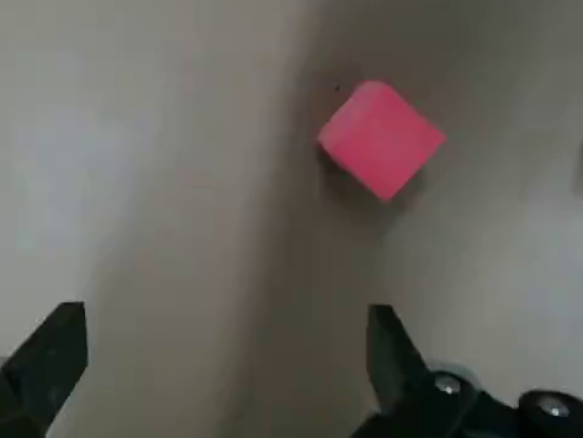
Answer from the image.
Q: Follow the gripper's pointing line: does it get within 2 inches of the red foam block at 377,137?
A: No
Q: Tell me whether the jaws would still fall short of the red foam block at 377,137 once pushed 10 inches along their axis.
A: No
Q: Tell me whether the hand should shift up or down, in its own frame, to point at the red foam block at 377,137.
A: Up
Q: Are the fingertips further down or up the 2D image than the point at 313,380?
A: Up
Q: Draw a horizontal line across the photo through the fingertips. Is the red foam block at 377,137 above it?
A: Yes
